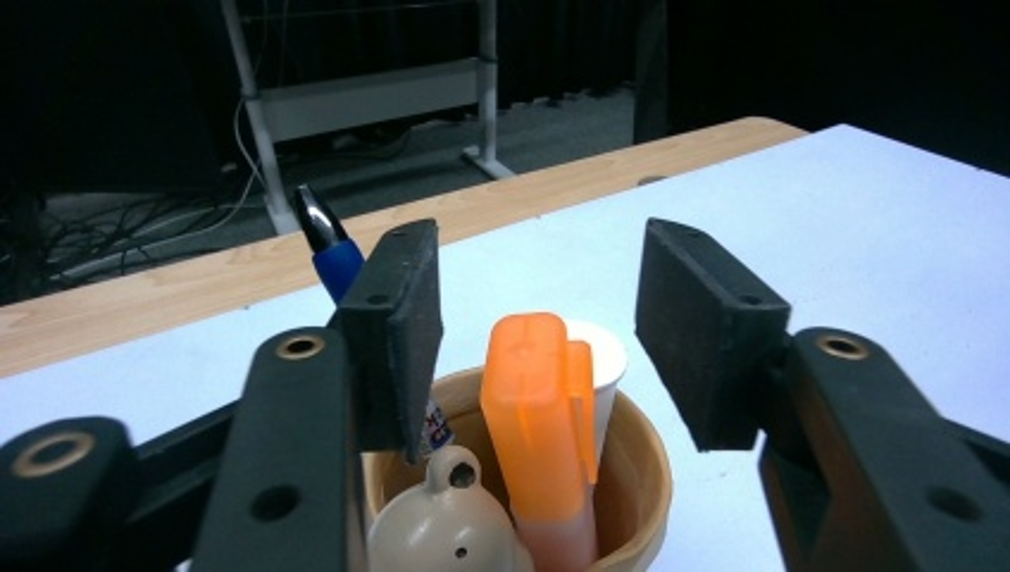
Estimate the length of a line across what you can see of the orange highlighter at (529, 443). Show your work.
Actual span ≈ 1.9 cm
Endpoints: (493, 445), (591, 440)
Span in pixels = sqrt((591 - 493)^2 + (445 - 440)^2) = 98 px
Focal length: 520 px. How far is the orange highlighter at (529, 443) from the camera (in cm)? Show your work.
Distance from the camera = focal length * actual span / span in pixels = 520 * 1.9 / 98 = 10.1 cm
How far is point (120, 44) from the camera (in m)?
1.331
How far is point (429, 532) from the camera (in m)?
0.090
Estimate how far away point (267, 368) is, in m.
0.070
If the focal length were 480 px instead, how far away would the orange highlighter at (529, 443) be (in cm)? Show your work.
Distance from the camera = focal length * actual span / span in pixels = 480 * 1.9 / 98 = 9.3 cm
